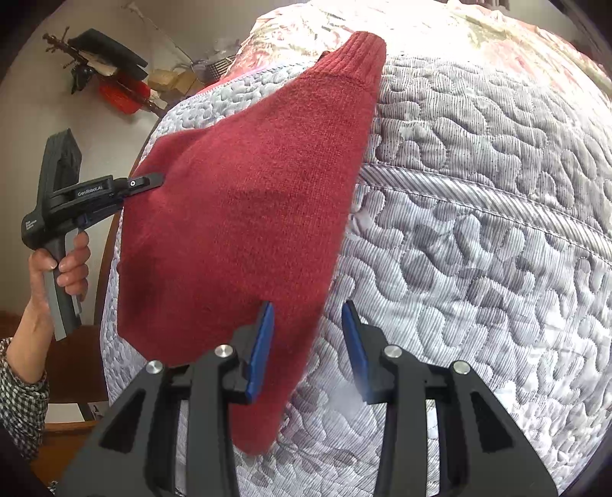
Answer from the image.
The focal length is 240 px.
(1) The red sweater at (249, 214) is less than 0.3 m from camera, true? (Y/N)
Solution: Y
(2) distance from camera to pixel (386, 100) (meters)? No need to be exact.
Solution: 0.15 m
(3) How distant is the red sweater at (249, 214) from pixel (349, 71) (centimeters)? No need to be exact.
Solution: 12 cm
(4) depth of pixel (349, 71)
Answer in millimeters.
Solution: 129 mm
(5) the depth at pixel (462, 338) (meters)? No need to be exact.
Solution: 0.13 m
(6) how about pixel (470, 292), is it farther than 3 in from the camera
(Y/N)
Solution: Y
